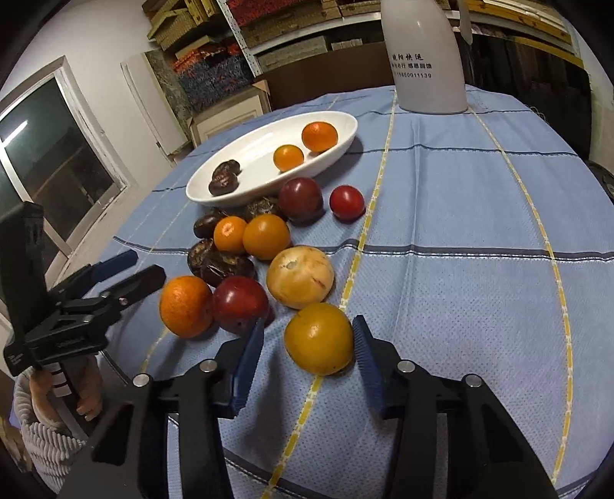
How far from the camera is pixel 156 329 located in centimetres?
19.0

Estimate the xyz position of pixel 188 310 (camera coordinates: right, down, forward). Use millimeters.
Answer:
(-85, 34, 149)

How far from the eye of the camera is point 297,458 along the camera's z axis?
9.3cm

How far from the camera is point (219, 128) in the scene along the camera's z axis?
4.038 ft

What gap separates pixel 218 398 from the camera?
0.064m

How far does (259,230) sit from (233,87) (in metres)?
1.497

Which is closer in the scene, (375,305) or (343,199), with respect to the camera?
(375,305)

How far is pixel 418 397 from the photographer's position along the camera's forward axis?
59 mm

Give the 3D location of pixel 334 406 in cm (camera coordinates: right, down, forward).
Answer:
(1.3, 7.7, 10.9)

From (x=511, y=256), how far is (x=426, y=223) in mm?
73

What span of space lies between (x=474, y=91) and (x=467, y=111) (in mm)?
163

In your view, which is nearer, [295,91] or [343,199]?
[343,199]

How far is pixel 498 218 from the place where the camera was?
0.469ft

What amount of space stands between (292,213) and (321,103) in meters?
0.491

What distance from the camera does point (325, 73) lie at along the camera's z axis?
2.927 ft

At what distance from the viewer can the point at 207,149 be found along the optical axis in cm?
58.5

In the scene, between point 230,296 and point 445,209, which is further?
point 445,209
